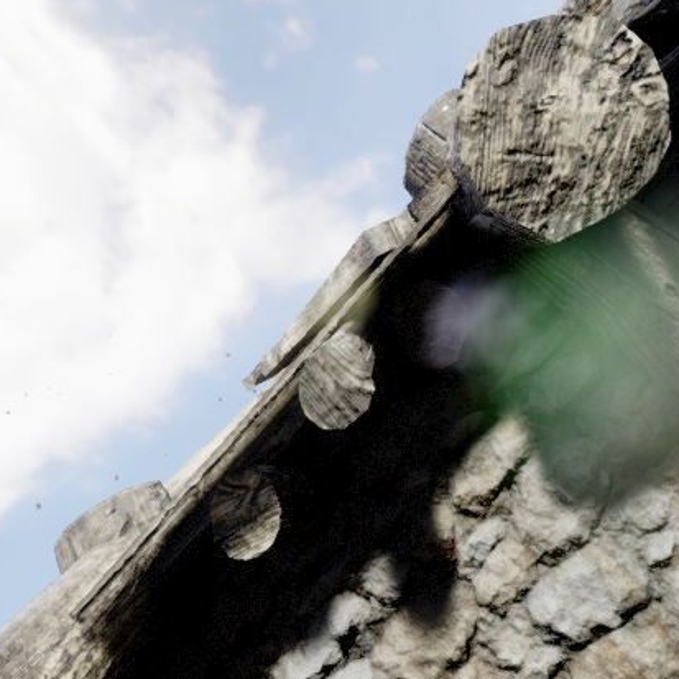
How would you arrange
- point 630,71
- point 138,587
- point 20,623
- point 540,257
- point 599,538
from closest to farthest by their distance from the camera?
point 630,71 < point 599,538 < point 540,257 < point 20,623 < point 138,587

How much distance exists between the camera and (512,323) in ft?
6.60

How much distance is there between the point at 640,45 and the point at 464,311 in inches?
37.5

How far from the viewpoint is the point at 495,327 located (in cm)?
204

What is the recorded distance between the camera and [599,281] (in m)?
1.76

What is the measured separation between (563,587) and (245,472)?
118 centimetres

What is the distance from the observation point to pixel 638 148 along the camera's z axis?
4.09ft

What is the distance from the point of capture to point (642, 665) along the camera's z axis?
5.31 feet

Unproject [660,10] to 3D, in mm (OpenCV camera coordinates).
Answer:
(823, -845, 1218)

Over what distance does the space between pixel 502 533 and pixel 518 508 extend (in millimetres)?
108

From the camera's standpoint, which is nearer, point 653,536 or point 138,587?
point 653,536

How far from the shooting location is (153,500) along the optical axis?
278 cm

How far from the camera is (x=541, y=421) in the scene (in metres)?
1.89

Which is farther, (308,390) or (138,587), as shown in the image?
(138,587)

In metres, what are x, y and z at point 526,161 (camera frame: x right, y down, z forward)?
(0.50, -0.47, 1.31)

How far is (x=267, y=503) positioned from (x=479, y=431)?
82 centimetres

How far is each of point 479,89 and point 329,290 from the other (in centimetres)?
99

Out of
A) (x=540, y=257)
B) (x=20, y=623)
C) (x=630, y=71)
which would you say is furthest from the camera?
(x=20, y=623)

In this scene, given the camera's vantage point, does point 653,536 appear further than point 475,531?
No

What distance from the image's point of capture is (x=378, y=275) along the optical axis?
5.48 ft

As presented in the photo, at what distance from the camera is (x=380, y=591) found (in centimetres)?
207

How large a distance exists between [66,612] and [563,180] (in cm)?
224

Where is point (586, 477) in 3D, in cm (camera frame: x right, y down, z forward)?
(87, 48, 179)
